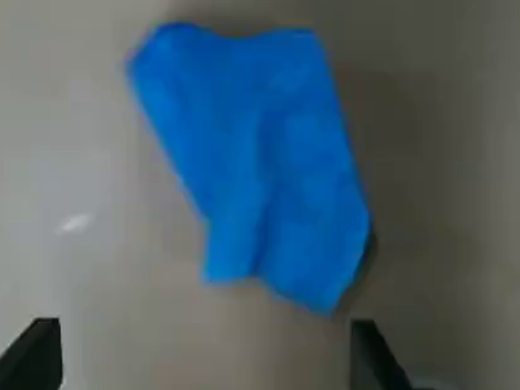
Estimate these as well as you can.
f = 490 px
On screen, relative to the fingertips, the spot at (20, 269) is higher.
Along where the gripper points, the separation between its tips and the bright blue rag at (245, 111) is 130 mm.
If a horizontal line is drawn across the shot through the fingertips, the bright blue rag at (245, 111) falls above it.
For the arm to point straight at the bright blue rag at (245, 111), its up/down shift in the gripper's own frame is 67 mm up.
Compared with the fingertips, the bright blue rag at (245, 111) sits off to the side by 12 mm to the right.
